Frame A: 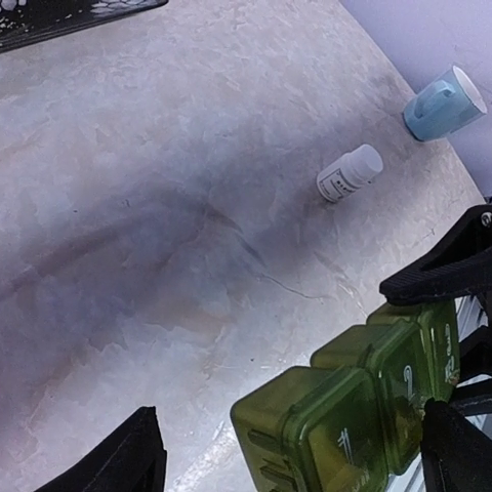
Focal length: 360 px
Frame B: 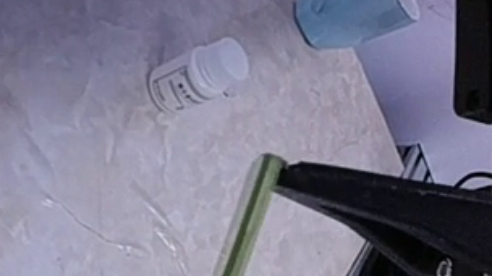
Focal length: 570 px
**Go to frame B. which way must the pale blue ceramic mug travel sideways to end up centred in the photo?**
left

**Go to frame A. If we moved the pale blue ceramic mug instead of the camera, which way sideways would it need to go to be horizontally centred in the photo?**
left

